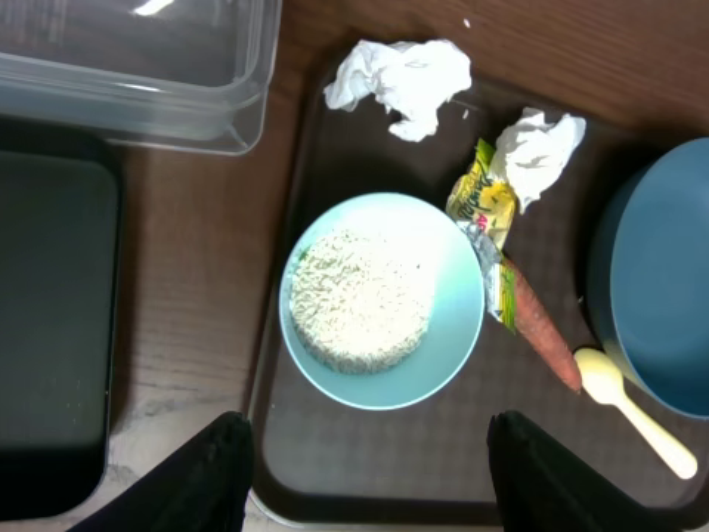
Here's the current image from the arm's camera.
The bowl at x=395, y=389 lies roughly 19.2 centimetres from the fingertips.
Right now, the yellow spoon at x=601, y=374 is 31.4 centimetres from the gripper tips.
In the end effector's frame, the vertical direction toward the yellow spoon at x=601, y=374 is down.
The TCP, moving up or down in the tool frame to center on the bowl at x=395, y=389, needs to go 11.6 centimetres down.
